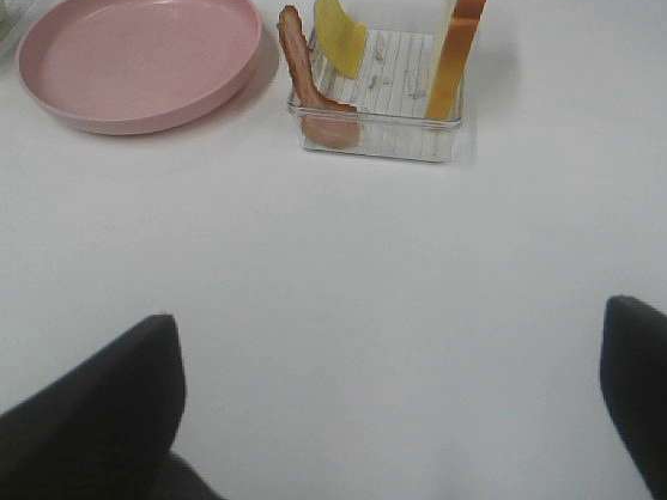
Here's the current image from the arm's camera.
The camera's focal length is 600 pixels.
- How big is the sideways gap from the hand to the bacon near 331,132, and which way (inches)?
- left 1.3 inches
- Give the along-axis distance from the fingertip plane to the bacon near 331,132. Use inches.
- 13.7 inches
